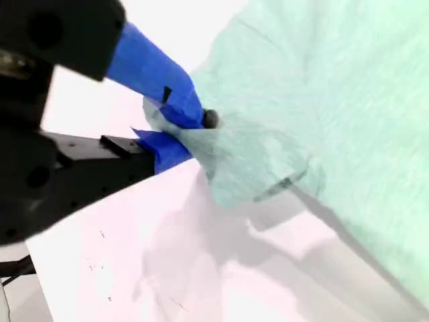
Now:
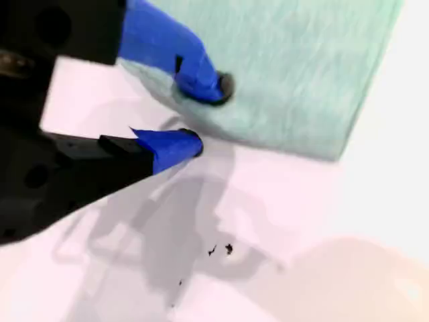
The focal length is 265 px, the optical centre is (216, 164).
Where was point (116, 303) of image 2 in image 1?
out of view
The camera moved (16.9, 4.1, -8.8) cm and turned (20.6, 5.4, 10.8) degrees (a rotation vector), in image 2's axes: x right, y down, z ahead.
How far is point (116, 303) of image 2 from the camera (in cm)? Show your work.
Match in image 1: out of view, so can't triangulate
Depth: about 10.4 cm
